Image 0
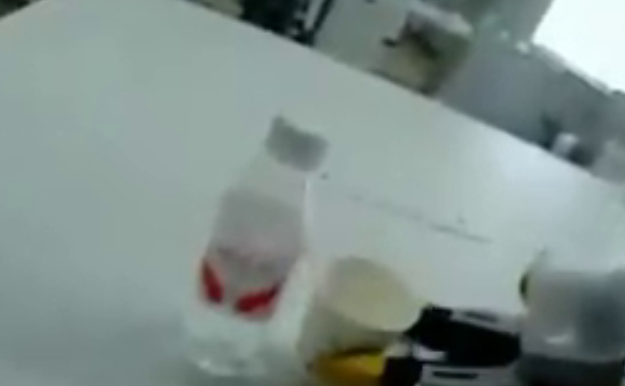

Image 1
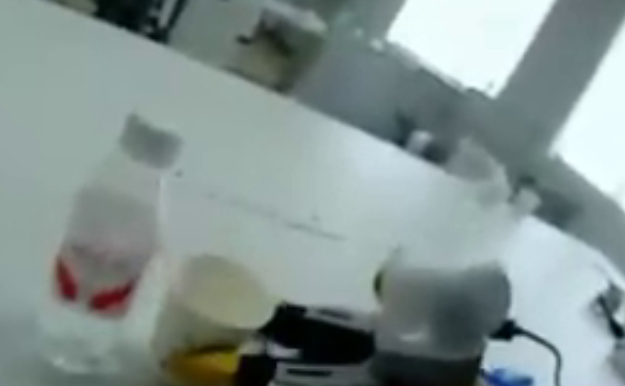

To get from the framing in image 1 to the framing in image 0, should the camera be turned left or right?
Left.

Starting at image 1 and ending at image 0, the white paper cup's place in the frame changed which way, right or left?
Right.

